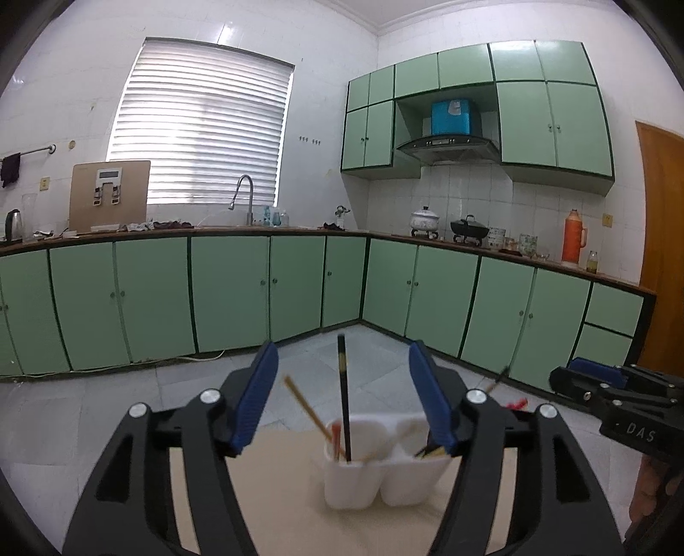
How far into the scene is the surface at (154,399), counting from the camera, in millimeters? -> 942 millimeters
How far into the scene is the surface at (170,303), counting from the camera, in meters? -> 1.204 meters
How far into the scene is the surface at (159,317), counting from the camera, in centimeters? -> 117.0 centimeters
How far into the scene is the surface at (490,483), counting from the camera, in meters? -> 0.044 meters
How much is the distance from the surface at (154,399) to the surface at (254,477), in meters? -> 1.083 meters
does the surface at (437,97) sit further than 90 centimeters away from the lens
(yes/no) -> yes
